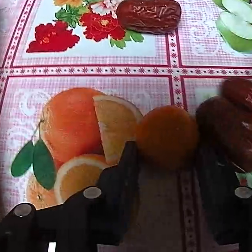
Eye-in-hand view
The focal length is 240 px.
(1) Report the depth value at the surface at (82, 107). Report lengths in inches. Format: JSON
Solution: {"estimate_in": 5.7}
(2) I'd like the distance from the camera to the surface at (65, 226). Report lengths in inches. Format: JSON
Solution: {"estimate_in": 2.7}
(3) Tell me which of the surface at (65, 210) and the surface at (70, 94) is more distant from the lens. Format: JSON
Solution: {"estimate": "surface at (70, 94)"}
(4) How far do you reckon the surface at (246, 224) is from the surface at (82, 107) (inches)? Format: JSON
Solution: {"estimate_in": 4.4}
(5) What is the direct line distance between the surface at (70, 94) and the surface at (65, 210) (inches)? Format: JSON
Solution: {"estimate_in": 3.5}
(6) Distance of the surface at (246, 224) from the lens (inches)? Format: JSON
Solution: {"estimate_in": 2.5}
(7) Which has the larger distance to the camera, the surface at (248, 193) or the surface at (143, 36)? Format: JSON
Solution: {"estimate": "surface at (143, 36)"}
